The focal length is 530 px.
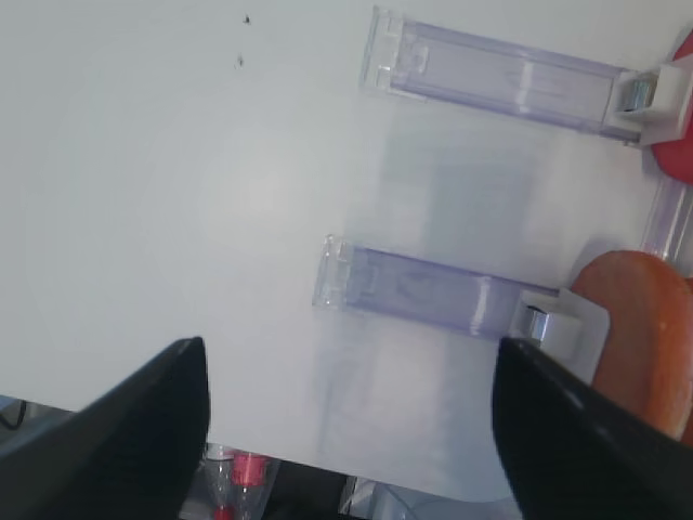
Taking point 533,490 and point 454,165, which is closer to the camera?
point 533,490

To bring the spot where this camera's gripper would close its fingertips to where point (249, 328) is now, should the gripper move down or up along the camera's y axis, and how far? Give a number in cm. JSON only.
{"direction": "down", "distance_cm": 2.2}

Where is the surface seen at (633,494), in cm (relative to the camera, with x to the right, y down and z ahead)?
(3.5, 3.2, 6.6)

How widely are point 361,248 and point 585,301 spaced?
112mm

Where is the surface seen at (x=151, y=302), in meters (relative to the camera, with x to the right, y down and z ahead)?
(-0.107, 0.036, 0.290)

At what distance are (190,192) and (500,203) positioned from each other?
0.16m

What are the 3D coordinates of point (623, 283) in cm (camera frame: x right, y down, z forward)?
(11.5, 1.9, 22.3)

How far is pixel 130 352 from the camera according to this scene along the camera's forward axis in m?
0.29

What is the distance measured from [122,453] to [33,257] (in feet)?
0.82

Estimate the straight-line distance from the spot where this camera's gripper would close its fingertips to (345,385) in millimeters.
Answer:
181

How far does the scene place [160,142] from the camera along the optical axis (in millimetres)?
279

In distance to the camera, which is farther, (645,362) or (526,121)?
(526,121)

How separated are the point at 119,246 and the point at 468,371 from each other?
0.20 meters

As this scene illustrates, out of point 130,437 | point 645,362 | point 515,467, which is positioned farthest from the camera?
point 645,362

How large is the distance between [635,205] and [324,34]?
0.18 meters

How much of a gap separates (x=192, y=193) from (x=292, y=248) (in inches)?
2.39

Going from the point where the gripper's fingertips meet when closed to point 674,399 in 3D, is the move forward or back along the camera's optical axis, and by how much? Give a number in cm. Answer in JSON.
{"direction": "forward", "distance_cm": 6.7}

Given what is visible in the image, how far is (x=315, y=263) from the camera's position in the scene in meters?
0.28

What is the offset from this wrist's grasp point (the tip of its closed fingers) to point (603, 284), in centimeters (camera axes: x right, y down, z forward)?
(11.3, -0.7, 11.7)

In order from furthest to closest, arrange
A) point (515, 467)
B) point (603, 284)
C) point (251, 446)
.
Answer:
point (251, 446)
point (603, 284)
point (515, 467)

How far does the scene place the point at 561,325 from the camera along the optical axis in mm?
244

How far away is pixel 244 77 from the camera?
274 mm

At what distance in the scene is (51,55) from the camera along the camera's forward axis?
274 millimetres

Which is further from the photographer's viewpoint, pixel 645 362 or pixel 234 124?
pixel 234 124

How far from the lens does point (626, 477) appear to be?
2.67 inches

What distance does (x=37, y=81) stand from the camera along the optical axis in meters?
0.28

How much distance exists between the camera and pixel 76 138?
0.28 meters
